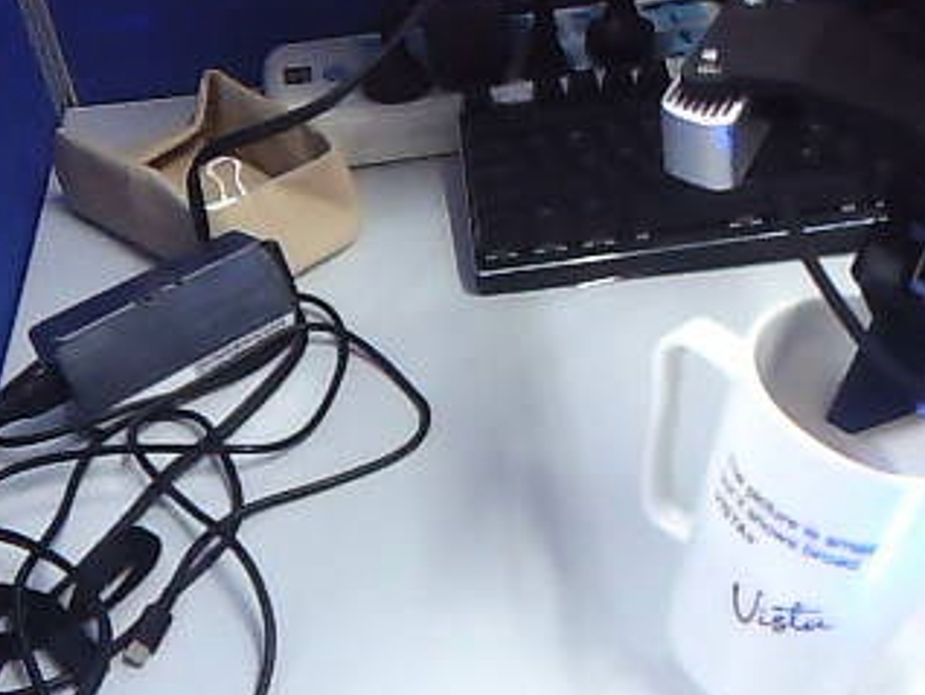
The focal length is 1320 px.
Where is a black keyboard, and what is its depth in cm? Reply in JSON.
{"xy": [574, 205], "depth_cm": 64.9}
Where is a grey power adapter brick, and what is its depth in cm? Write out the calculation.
Pixel: (202, 312)
Edges: (61, 376), (287, 269)
Apparent size = √((287 − 61)² + (376 − 269)²) = 250 px
Actual size ≈ 11.1 cm
Distance = focal length × actual size / apparent size = 1320 × 11.1 / 250 = 58.6 cm
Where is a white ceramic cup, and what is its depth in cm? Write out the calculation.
Pixel: (821, 530)
Edges: (649, 428), (920, 592)
Apparent size = √((920 − 649)² + (592 − 428)²) = 317 px
Actual size ≈ 9.7 cm
Distance = focal length × actual size / apparent size = 1320 × 9.7 / 317 = 40.4 cm
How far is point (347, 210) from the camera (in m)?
0.682
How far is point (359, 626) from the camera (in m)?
0.506
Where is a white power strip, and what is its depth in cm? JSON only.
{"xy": [376, 132], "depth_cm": 72.5}
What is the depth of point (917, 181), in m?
0.340
